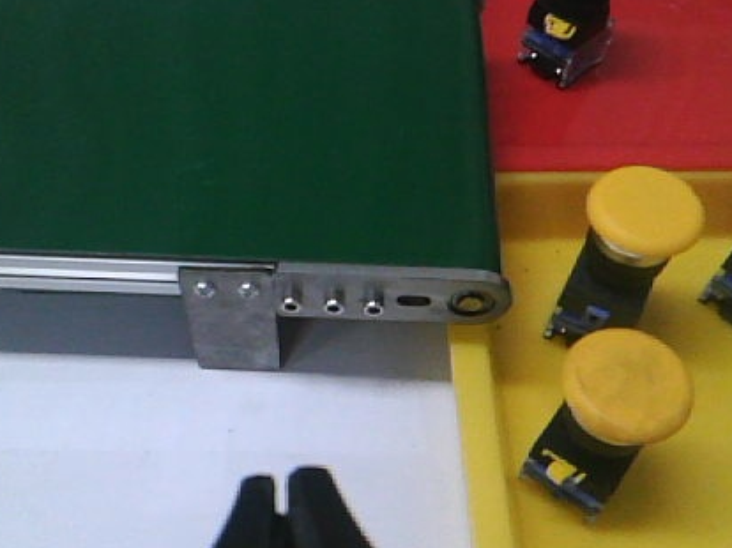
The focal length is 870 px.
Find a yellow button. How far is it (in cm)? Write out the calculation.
Pixel: (628, 386)
Opposite edges: (564, 387), (692, 387)
Size in pixels = 692 - 564 = 128 px
True size ≈ 3.7 cm
Distance = focal length · true size / size in pixels = 870 · 3.7 / 128 = 25.1 cm
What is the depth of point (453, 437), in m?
0.34
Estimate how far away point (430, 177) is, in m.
0.32
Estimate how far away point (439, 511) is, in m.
0.32
